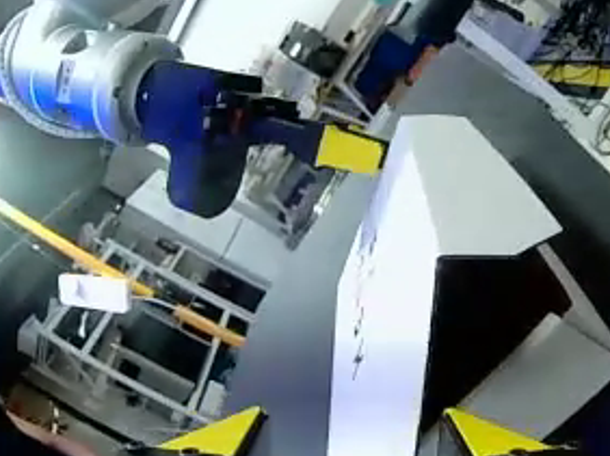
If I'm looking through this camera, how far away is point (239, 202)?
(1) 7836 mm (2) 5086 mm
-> 2
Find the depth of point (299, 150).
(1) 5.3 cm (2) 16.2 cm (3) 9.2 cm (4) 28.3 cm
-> 4
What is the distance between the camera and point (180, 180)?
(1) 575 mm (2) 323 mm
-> 2
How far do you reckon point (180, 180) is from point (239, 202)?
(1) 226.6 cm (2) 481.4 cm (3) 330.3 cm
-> 2
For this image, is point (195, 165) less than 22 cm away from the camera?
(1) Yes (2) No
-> 2
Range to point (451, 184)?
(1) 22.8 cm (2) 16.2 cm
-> 2
